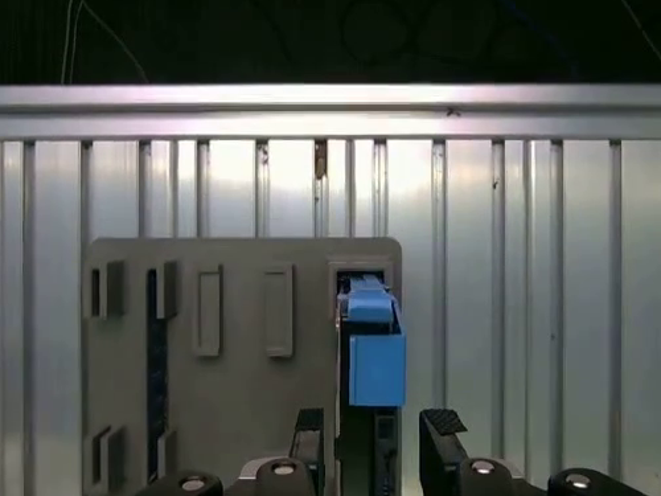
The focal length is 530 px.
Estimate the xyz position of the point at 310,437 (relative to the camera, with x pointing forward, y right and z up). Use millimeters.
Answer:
(135, -5, -48)

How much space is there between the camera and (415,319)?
354 mm

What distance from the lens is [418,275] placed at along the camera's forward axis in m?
0.354

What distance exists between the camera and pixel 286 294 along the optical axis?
13.29 inches

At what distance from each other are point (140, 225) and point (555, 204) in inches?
11.15

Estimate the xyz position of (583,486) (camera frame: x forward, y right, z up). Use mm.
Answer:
(110, 53, -50)

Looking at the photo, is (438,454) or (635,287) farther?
(635,287)

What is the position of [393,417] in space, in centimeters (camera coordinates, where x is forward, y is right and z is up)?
(20.0, 2.4, -6.4)

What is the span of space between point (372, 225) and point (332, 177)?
42mm

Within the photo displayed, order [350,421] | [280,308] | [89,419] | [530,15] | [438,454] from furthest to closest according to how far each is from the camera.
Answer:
[530,15] → [89,419] → [280,308] → [350,421] → [438,454]

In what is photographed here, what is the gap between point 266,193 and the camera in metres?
0.358

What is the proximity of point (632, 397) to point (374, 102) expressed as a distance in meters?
0.266

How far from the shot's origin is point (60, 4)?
3.923 ft

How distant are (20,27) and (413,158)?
4.058ft

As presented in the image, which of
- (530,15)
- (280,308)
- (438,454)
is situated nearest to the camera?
(438,454)

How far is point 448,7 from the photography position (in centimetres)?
115.8

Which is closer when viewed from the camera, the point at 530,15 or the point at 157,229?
the point at 157,229

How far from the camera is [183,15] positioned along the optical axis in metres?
1.182

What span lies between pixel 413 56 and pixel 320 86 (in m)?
0.898

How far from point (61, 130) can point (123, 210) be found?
70 millimetres

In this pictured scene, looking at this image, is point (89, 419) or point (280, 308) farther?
point (89, 419)

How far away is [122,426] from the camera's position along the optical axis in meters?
0.354

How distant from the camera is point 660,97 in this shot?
1.119 ft
